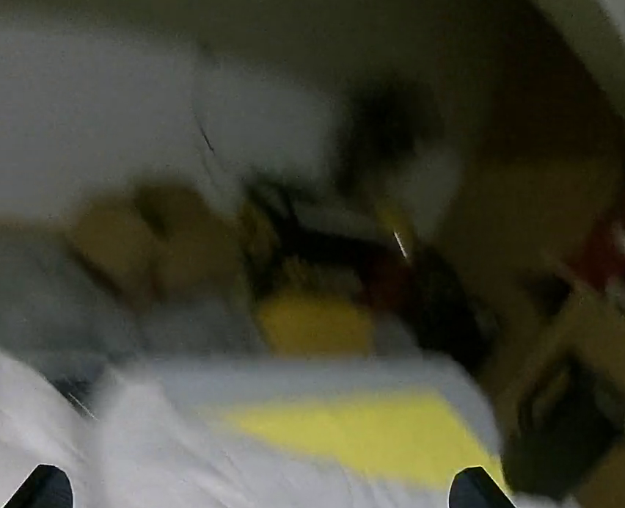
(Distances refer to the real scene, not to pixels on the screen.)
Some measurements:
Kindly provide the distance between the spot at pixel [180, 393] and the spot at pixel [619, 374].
About 1.46 metres
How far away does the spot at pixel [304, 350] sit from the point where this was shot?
About 1.40 metres
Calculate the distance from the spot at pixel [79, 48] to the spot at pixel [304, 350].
About 1.23 metres
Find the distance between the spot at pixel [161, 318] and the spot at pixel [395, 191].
About 1.32 metres
